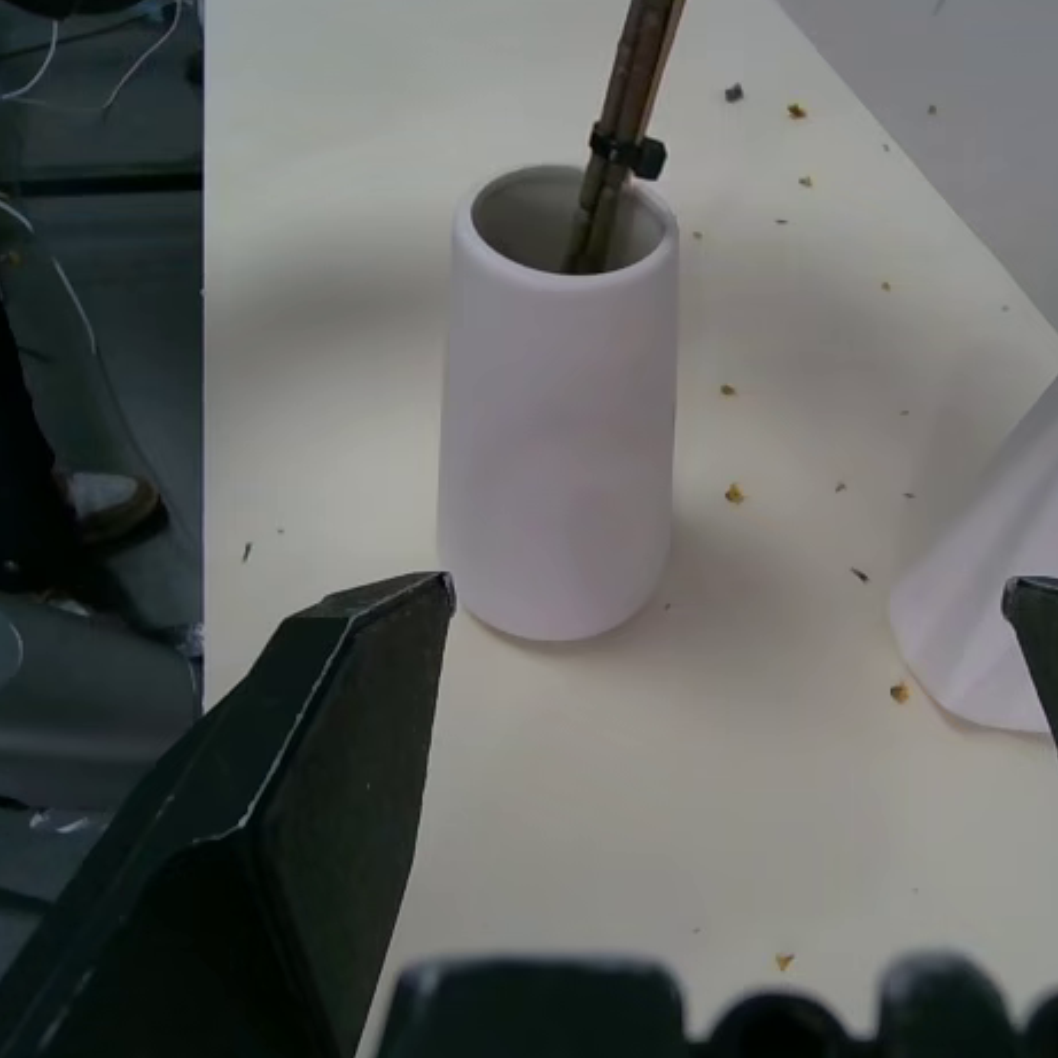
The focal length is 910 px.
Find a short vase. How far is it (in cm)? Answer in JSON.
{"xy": [561, 421], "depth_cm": 23.5}
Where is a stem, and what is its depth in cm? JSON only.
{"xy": [627, 99], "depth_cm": 20.3}
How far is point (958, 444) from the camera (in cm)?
40.0
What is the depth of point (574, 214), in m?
0.237
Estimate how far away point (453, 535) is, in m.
0.289
